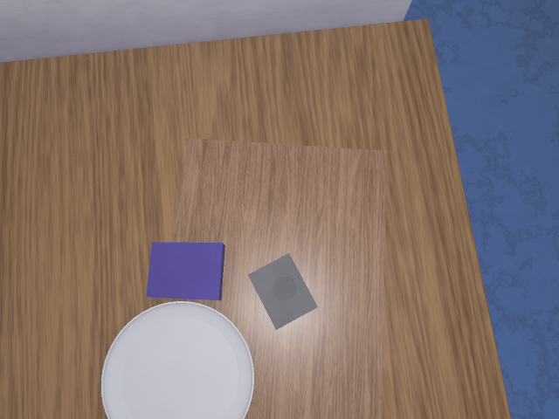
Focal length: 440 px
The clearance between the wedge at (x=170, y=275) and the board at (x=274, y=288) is 37 millimeters.
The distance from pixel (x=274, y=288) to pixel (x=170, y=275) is 152 millimeters.
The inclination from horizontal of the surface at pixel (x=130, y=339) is 23 deg.
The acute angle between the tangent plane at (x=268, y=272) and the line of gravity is 90 deg.
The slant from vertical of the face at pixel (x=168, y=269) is 75 deg.
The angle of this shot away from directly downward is 12 deg.
